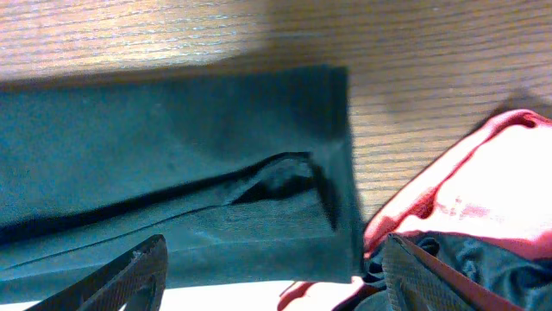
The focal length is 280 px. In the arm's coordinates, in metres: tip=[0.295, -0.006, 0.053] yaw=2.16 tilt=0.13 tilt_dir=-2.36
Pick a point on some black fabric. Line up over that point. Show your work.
Black fabric: pixel (202, 161)
Spot straight below the gripper: (276, 183)
Error right in the image ≈ -0.040 m
Error up in the image ≈ 0.011 m
Image right, in the arm's axes = (cos(yaw), sin(yaw)) = (cos(2.16), sin(2.16)) = (-0.556, 0.831)
Image up, in the arm's axes = (-sin(yaw), cos(yaw)) = (-0.831, -0.556)
Move = error right × image right + error up × image up = -0.040 × (-0.556, 0.831) + 0.011 × (-0.831, -0.556) = (0.013, -0.039) m
Target = tip + move = (0.295, -0.006) + (0.013, -0.039) = (0.308, -0.045) m
Length of the move = √(0.013² + (-0.039)²) = 0.041 m
Lined up before moving (within 0.02 m)? 0.041 ≥ 0.02, so no
